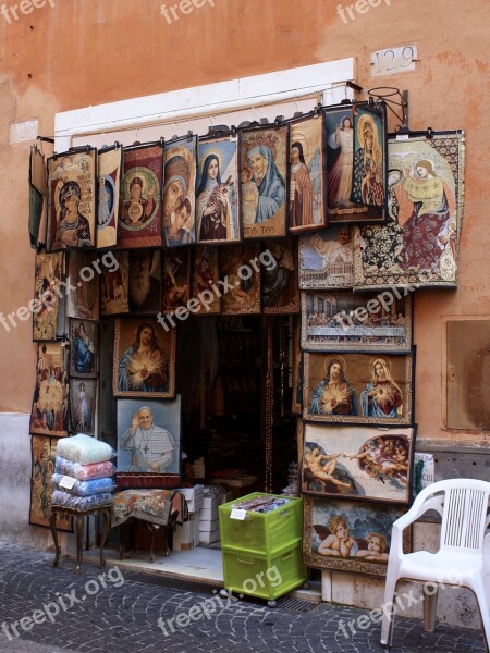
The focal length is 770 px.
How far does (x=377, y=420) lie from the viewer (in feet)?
19.4

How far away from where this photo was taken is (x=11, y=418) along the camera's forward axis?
26.2 feet

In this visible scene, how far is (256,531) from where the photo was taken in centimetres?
601

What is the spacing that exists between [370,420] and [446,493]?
0.82 metres

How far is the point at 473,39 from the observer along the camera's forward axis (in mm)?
5750

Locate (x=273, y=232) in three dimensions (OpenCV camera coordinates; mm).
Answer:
(227, -741, 6098)

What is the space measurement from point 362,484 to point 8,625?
2.79m

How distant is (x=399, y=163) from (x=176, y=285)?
242 centimetres

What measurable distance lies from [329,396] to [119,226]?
232 centimetres

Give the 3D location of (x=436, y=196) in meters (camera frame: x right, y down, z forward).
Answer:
(1.40, -0.95, 5.68)

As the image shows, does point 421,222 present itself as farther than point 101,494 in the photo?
No

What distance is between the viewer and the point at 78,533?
22.7ft

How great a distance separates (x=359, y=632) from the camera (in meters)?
5.45

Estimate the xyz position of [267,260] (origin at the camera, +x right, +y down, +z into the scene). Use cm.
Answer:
(19, -57, 676)

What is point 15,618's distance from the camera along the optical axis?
5.73m

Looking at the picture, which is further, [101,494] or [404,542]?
[101,494]

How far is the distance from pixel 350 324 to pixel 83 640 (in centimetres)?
300

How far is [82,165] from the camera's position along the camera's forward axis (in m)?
6.86

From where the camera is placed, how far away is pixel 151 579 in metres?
6.78

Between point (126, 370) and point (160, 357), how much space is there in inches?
15.0
